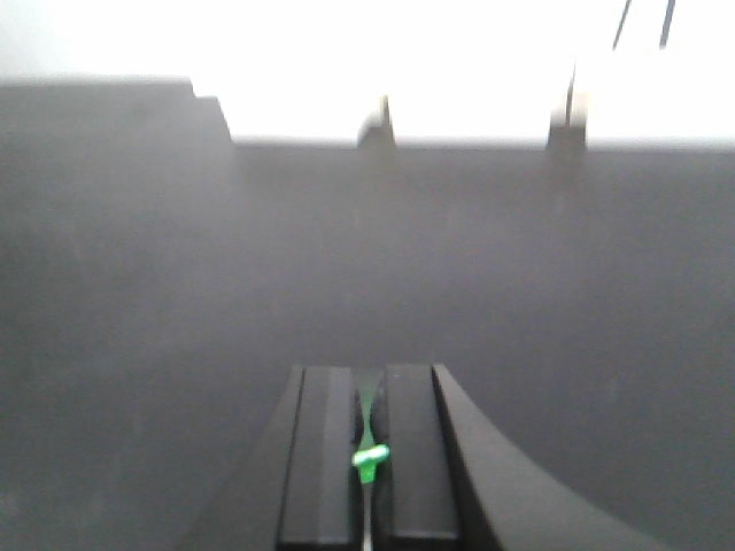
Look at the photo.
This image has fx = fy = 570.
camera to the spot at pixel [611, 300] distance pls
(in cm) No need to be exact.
30 cm from the camera.

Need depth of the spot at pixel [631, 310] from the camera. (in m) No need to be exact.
Close to 0.29 m.

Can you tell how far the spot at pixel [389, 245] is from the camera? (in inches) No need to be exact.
15 in or so.

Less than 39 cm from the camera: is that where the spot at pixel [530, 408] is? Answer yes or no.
yes

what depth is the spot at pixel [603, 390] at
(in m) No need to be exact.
Around 0.25 m.

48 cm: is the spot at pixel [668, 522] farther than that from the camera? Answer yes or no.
no

